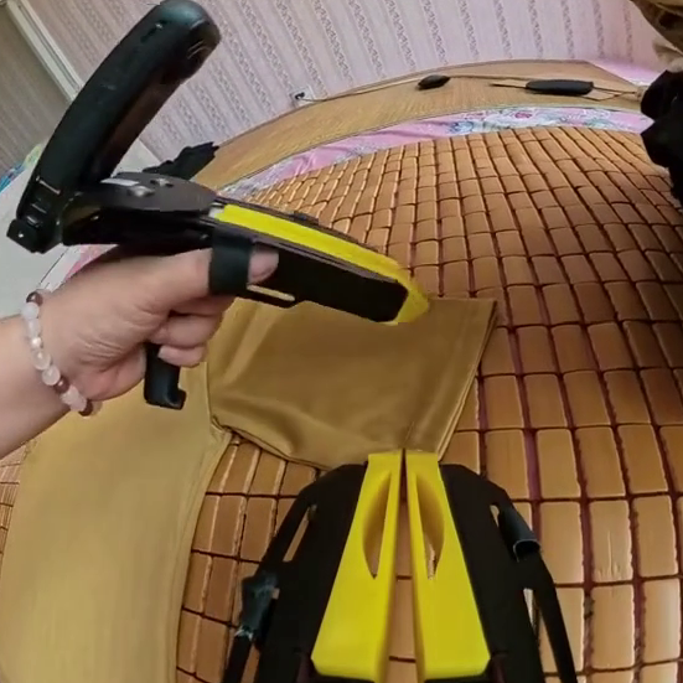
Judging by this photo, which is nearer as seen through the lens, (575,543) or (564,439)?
(575,543)

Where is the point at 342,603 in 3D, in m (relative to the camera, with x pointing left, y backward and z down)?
(0.002, -0.056, 0.051)

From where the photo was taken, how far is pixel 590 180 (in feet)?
0.906

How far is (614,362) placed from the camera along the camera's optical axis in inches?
5.87

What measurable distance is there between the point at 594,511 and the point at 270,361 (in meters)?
0.221

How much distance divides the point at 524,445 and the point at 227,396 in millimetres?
202

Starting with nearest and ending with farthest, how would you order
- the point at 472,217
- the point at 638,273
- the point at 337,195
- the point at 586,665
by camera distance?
the point at 586,665
the point at 638,273
the point at 472,217
the point at 337,195

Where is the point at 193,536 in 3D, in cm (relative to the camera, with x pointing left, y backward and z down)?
(9.6, -18.2, 11.0)

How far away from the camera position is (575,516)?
10.8cm

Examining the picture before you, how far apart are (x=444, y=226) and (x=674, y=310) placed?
0.190 metres

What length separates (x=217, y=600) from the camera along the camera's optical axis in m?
0.148

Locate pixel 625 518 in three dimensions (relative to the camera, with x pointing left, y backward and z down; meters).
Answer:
(-0.117, -0.097, 0.065)

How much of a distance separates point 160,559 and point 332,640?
0.195 m

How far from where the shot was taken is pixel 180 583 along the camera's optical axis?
0.164 m

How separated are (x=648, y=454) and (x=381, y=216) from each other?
0.301 metres

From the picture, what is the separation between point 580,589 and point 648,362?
0.412ft

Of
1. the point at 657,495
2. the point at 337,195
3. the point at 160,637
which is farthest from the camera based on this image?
the point at 337,195

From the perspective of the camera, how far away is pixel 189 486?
0.210 meters

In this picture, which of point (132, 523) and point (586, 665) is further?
point (132, 523)

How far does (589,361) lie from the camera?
0.156m

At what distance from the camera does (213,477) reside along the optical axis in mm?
204

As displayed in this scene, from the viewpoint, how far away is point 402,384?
0.629ft

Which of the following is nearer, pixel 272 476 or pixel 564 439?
pixel 564 439
